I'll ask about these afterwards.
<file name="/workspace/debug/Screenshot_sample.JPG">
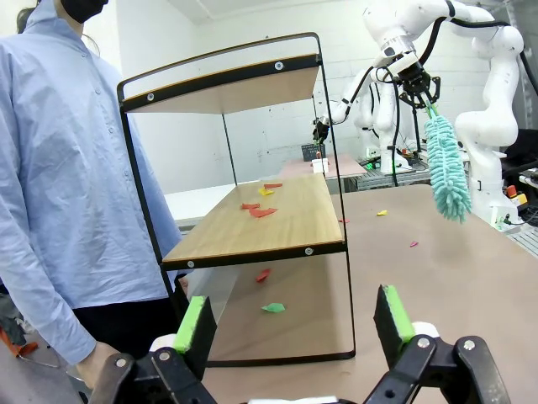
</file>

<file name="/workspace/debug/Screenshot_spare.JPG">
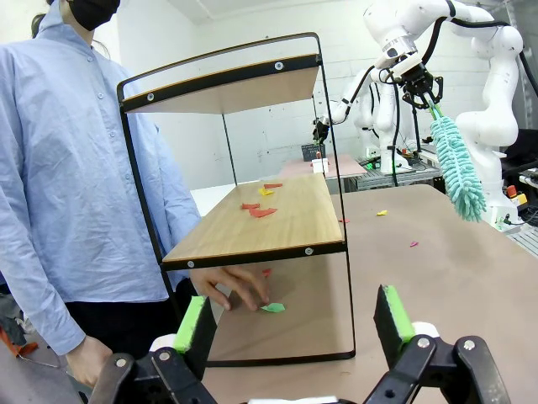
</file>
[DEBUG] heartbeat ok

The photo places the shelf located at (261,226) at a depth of 1.2 ft.
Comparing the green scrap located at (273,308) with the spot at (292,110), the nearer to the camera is the green scrap located at (273,308).
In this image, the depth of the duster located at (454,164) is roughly 1.6 ft.
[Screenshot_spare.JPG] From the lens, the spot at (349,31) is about 10.6 ft away.
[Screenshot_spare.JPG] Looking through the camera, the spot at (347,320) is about 1.3 ft away.
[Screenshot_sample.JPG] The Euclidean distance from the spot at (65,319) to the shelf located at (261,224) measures 1.0 ft.
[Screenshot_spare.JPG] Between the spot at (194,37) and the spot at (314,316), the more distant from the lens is the spot at (194,37).
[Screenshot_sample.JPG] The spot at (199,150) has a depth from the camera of 9.8 ft.
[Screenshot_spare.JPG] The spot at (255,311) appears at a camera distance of 1.6 ft.
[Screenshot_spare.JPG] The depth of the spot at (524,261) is 1.4 ft.
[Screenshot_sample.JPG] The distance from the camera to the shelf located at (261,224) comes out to 1.3 ft.
